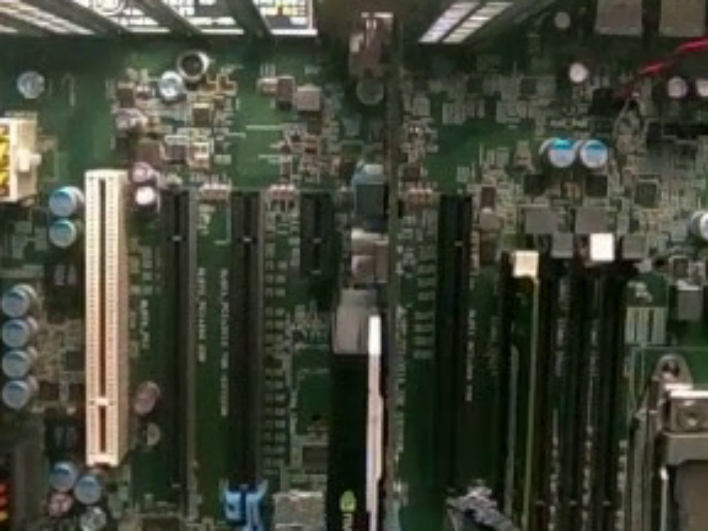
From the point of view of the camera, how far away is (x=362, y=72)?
280 mm

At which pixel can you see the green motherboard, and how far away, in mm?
[298,141], 285 mm

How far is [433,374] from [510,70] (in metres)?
0.09

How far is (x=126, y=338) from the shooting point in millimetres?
289

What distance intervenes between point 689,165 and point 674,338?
5.2cm

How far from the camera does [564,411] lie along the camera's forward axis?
0.966 feet

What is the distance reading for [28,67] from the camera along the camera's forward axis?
0.28 metres

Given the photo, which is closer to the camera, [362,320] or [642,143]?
[362,320]

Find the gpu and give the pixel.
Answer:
(357, 485)

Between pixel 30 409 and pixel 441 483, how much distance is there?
126 millimetres

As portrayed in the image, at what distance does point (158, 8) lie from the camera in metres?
0.22

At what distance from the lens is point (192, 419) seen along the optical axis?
0.29m

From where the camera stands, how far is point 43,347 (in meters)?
0.29

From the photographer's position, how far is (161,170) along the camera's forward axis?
0.940 feet

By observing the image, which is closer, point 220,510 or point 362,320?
point 362,320

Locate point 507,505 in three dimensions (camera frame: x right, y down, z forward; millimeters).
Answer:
(46, 72, 296)

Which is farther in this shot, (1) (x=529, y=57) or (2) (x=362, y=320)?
(1) (x=529, y=57)

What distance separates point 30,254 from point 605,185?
173mm

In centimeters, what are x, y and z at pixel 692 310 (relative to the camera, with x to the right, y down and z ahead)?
(10.1, 1.3, 29.1)
